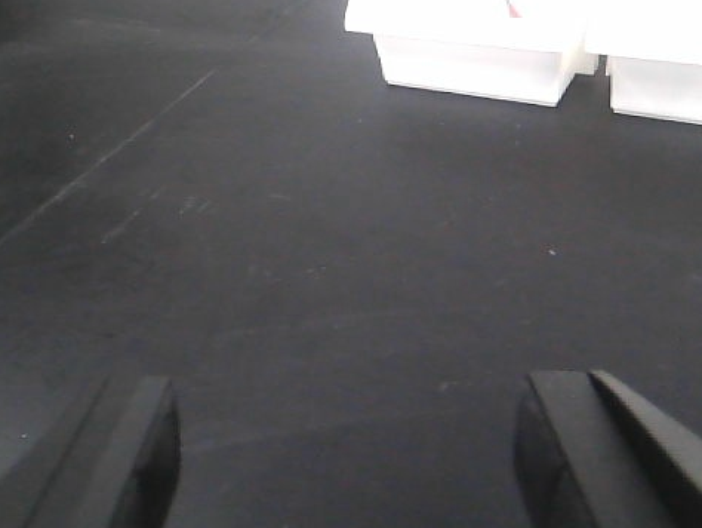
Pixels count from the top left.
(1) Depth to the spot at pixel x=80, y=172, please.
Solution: 515 millimeters
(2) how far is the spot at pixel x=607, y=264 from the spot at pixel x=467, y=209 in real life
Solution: 86 millimeters
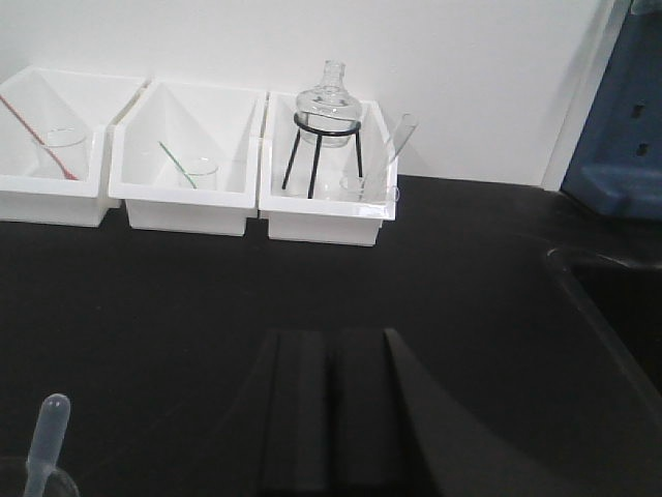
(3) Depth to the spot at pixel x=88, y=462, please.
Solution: 348 millimeters
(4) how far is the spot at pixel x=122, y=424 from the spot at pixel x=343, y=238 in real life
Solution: 308 millimeters
